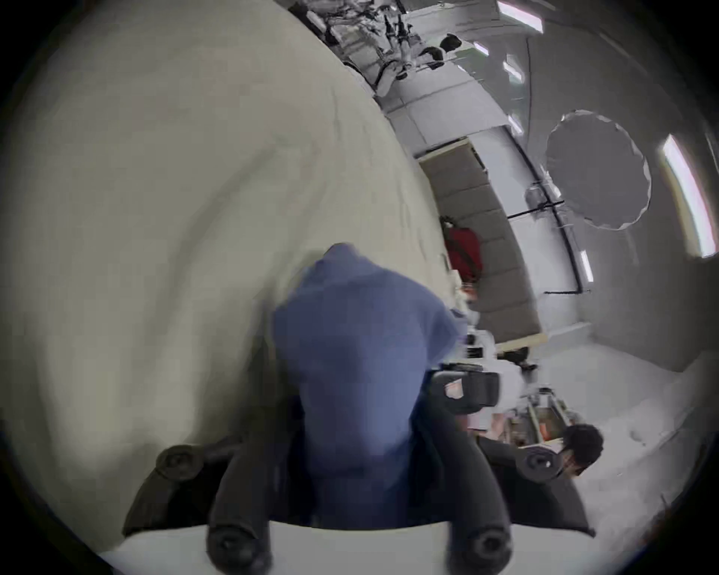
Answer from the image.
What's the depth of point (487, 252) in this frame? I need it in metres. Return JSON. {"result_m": 0.907}
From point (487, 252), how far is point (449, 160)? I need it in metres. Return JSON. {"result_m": 0.611}
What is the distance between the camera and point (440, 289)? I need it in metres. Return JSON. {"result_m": 0.498}
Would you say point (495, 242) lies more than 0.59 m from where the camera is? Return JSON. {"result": true}
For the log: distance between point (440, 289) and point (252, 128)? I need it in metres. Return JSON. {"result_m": 0.489}
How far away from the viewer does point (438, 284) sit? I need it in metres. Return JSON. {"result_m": 0.486}
